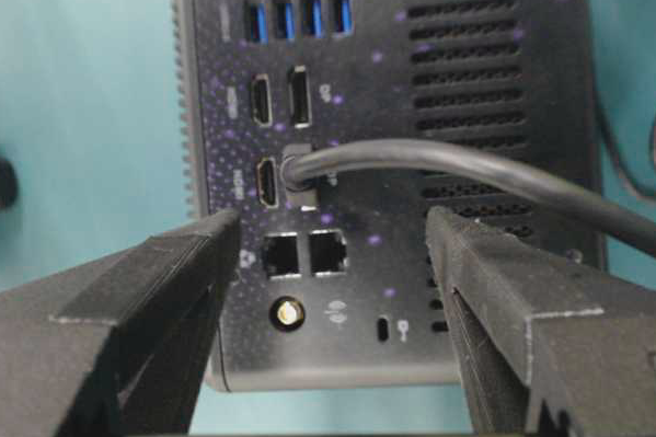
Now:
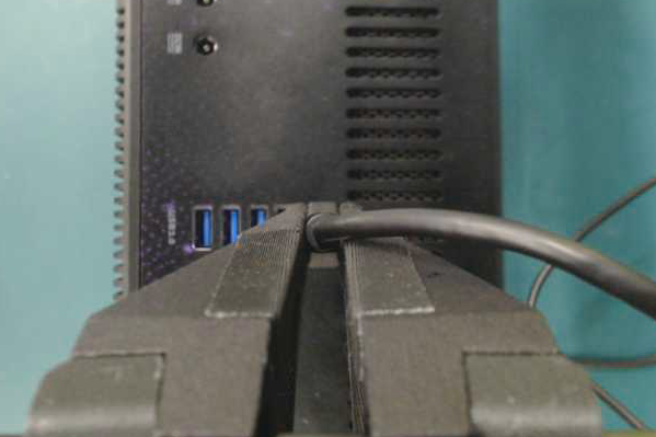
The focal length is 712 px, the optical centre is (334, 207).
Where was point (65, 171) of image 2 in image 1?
[168, 53]
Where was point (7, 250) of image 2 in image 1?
[125, 134]
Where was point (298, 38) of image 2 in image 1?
out of view
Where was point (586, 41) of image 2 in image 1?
out of view
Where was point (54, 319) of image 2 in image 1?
[172, 196]
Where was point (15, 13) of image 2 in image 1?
out of view
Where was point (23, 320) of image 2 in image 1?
[145, 199]
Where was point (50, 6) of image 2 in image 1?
out of view
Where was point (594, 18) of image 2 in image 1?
out of view
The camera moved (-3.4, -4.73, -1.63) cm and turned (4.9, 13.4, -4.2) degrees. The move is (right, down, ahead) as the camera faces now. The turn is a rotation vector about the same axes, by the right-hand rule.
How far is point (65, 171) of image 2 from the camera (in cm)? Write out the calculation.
Match in image 1: (168, 53)
Lens distortion: small
Corrected for the turn = (168, 53) rotated by (-4.9, -13.4, 4.2) degrees = (-6, 87)
Parallax in y = 87 - 171 = -84 px
Pixels from centre = 87 - 207 = -120 px
Depth = (focal length × move down - pixels from centre × move ahead) / parallax = (712 × (-4.73) - (-120) × (-1.63)) / (-84) = (-3367.76 - 195.6) / (-84) = -3563.36 / (-84) = 42.4 cm
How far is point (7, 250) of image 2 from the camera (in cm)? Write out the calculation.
Match in image 1: (125, 134)
Lens distortion: small
Corrected for the turn = (125, 134) rotated by (-4.9, -13.4, 4.2) degrees = (-66, 168)
Parallax in y = 168 - 250 = -82 px
Pixels from centre = 168 - 207 = -39 px
Depth = (focal length × move down - pixels from centre × move ahead) / parallax = (712 × (-4.73) - (-39) × (-1.63)) / (-82) = (-3367.76 - 63.57) / (-82) = -3431.33 / (-82) = 41.8 cm
